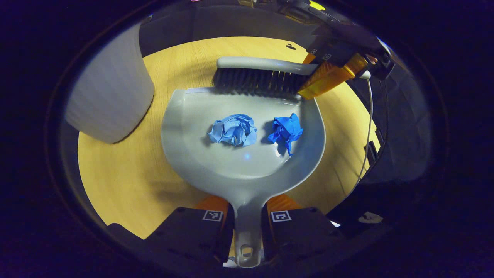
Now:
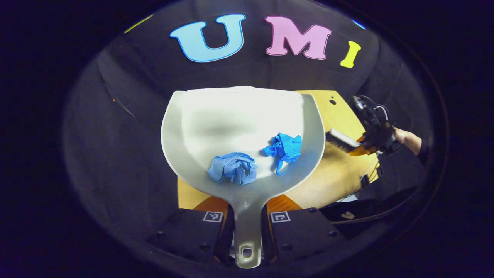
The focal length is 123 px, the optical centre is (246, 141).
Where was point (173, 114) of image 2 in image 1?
moved
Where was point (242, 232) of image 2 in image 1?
on the gripper
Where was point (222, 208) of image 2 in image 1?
on the gripper
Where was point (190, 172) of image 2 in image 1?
moved
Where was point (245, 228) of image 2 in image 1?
on the gripper
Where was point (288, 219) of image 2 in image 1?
on the gripper
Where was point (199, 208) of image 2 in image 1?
on the gripper
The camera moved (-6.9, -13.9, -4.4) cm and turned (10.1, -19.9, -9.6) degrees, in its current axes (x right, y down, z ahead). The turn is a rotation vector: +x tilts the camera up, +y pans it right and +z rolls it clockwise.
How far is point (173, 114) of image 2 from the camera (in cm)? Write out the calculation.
Match in image 1: it moved, so can't triangulate
Depth by eye ~ 13.5 cm
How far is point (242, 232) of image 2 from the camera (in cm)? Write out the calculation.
Match in image 1: it moves with the camera, so can't triangulate
Depth by eye ~ 8.2 cm
